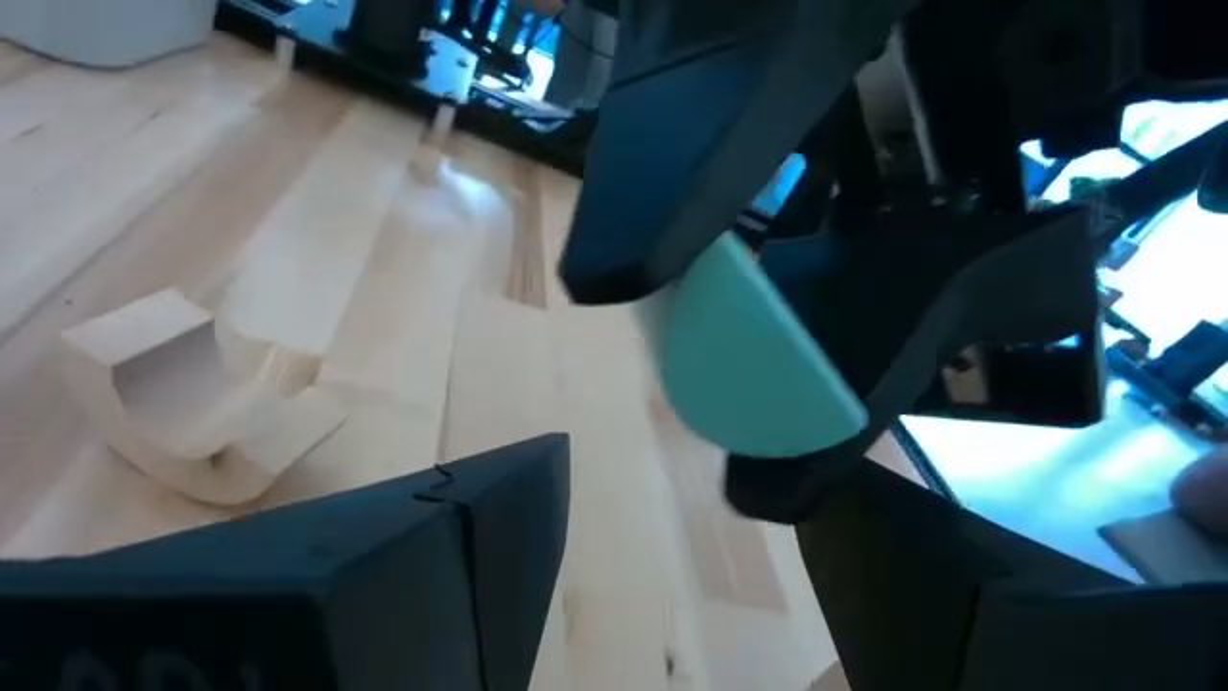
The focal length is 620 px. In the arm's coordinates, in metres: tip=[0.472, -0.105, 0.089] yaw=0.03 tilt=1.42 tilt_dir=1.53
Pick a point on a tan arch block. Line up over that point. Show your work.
Tan arch block: at (194, 392)
Spot straight below the gripper: below the picture
Offset right in the picture ≈ -0.106 m
Offset up in the picture ≈ 0.059 m
Picture right, in the arm's axes = (cos(yaw), sin(yaw)) = (cos(0.03), sin(0.03)) = (1.000, 0.030)
Picture up, in the arm's axes = (-sin(yaw), cos(yaw)) = (-0.030, 1.000)
Move = offset right × picture right + offset up × picture up = -0.106 × (1.000, 0.030) + 0.059 × (-0.030, 1.000) = (-0.108, 0.056) m
New position = tip + move = (0.472, -0.105) + (-0.108, 0.056) = (0.364, -0.049) m
Distance to move = √((-0.108)² + 0.056²) = 0.122 m
Already lined up (within 0.02 m)? 0.122 ≥ 0.02, so no
